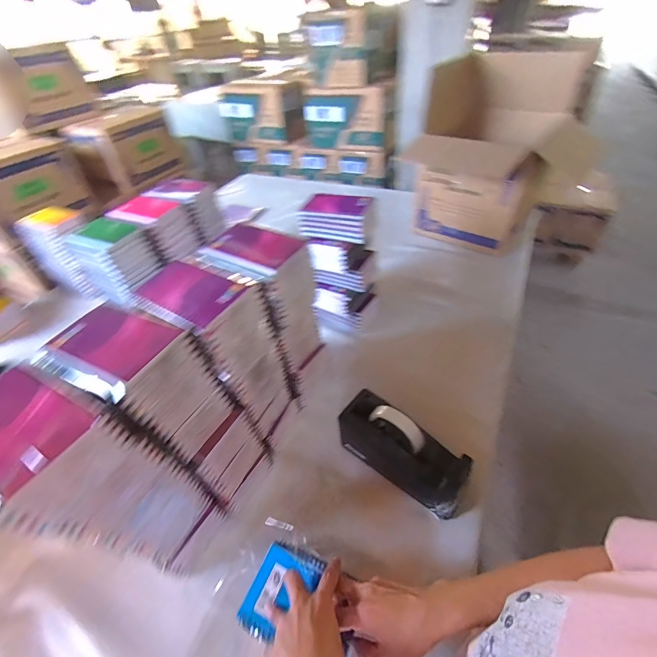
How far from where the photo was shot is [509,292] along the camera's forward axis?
2.960ft

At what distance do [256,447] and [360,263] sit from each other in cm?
43.6

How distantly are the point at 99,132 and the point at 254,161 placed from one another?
86.8 cm

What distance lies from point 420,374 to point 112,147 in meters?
1.647

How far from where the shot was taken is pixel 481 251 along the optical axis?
3.149ft

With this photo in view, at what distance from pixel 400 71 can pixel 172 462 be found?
5.729 feet

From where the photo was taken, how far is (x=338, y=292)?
2.387 feet

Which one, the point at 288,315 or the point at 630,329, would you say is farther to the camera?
the point at 630,329

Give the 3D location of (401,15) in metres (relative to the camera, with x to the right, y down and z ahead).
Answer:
(0.294, -1.261, 1.367)

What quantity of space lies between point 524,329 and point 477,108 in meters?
1.076

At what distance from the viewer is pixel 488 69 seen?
85.9cm

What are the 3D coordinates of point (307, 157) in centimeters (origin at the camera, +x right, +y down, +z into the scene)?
(-12.1, -98.9, 196.4)

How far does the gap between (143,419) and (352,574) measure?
35.2cm

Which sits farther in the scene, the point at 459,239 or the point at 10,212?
the point at 10,212

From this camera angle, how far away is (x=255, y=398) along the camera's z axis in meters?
0.505

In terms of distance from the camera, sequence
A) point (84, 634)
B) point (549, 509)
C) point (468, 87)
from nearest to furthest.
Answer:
point (84, 634) → point (468, 87) → point (549, 509)

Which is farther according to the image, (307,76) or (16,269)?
(307,76)

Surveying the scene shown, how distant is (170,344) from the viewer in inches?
13.56

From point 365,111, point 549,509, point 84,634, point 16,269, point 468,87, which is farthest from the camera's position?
point 365,111

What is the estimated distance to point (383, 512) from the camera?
52.2 cm

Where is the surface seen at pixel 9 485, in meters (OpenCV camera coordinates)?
(-0.231, 0.114, 0.245)

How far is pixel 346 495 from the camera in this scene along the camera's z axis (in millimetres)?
541

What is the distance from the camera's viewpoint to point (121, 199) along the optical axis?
1.606m
